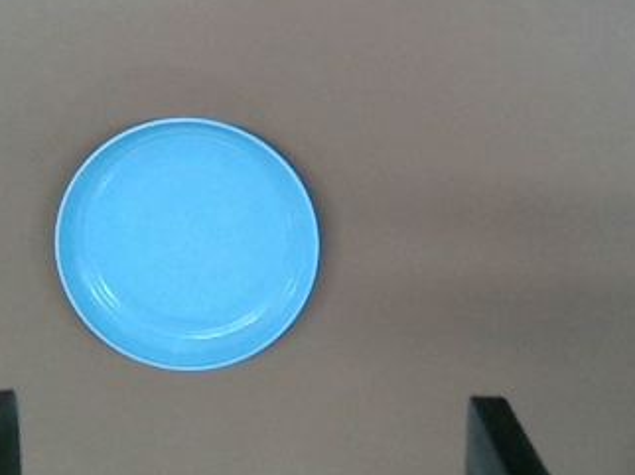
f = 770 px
Not the length, the width: how wide is the blue plate @ x=188, y=223?
Around 200 millimeters
Depth to the blue plate @ x=188, y=223, please.
Around 595 millimeters
